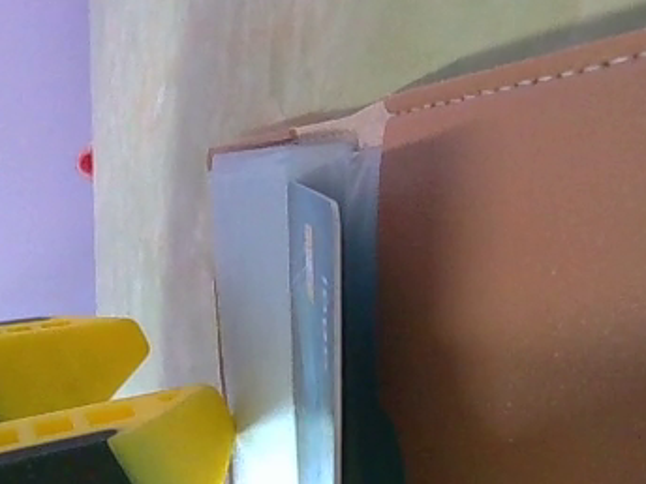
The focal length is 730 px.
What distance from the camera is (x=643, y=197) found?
6.4 centimetres

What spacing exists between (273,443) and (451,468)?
0.066 meters

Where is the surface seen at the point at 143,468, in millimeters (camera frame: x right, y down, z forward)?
(-36, 45, 142)

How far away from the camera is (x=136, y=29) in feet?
1.209

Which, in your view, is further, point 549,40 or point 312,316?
point 312,316

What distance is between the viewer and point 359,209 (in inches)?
4.31

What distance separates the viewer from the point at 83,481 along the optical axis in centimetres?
13.6

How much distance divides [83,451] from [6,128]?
0.570 metres

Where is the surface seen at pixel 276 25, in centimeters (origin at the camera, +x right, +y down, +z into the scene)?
(-1.1, -4.9, 17.0)

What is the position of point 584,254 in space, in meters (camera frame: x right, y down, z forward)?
(0.025, 0.001, 0.069)

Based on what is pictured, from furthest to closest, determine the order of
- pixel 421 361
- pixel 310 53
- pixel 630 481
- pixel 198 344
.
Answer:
1. pixel 198 344
2. pixel 310 53
3. pixel 421 361
4. pixel 630 481

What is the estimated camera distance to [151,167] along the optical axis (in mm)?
333

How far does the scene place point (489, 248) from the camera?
83 millimetres

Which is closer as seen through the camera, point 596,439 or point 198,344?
point 596,439

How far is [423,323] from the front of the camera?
0.095m

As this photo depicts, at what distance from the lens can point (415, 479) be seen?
0.321 ft

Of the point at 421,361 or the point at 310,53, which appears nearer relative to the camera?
the point at 421,361

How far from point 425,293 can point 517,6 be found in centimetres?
3.7

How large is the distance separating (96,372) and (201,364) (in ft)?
0.138

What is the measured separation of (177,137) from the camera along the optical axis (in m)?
0.278

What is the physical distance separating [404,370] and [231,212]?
7.6cm

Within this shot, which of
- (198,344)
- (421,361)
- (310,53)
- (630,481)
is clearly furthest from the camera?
(198,344)
